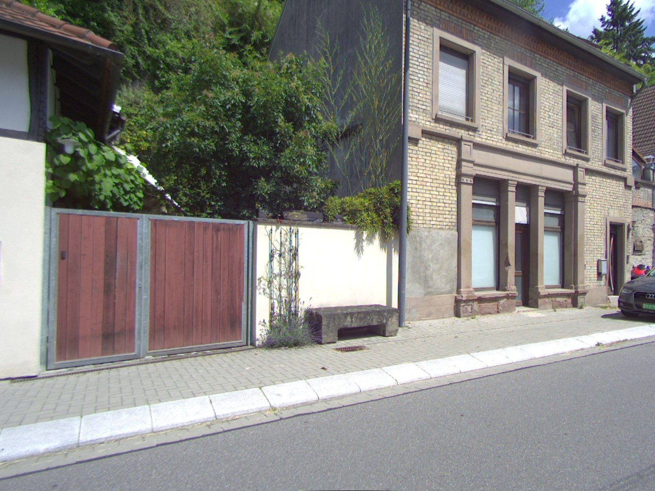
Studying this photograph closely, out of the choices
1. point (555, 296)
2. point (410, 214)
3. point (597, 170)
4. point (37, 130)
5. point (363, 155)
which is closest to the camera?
point (37, 130)

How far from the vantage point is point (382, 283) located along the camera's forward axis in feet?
25.7

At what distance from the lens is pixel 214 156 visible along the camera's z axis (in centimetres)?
845

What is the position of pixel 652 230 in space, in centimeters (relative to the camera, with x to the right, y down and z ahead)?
(1203, -56, 1413)

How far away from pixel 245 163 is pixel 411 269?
385 cm

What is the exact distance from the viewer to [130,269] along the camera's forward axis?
5.71m

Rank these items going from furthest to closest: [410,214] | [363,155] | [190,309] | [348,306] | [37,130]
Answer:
[363,155] > [410,214] > [348,306] > [190,309] > [37,130]

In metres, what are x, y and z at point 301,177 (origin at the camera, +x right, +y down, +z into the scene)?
(-0.50, -1.26, 7.90)

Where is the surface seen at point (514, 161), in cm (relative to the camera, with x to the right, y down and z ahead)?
(477, -208, 997)

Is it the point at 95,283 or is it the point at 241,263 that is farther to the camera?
the point at 241,263

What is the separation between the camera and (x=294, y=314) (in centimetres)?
683

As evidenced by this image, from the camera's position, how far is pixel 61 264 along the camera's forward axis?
5.30 m

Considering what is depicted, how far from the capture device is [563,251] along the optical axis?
1123 cm

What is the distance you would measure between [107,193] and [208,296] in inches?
162

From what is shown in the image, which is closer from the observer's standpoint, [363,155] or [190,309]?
[190,309]

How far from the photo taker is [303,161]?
7424mm

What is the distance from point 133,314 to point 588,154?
12417 mm

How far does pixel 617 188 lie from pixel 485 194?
6.02 metres

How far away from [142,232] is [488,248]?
26.0 ft

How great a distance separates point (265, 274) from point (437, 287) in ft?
13.1

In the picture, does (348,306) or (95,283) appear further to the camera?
(348,306)

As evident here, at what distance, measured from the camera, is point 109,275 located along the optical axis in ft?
18.2

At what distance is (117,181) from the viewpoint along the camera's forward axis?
9.24 m
